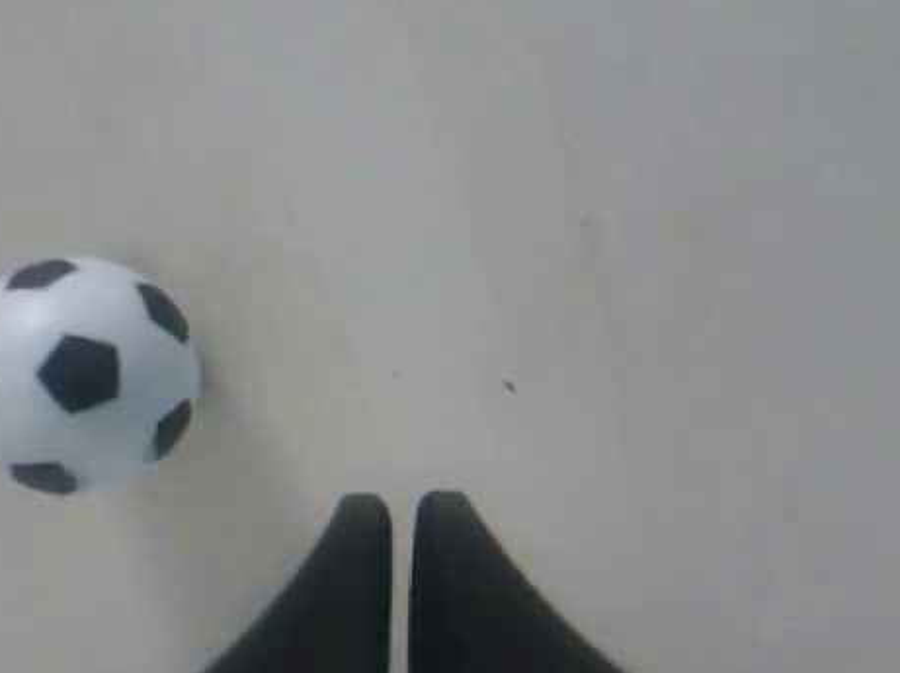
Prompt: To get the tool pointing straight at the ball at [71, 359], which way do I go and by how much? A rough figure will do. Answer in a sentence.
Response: The move is 5 centimetres to the left and 3 centimetres up.

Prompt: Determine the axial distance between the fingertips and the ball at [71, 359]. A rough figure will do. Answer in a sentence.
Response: It's 2 centimetres.

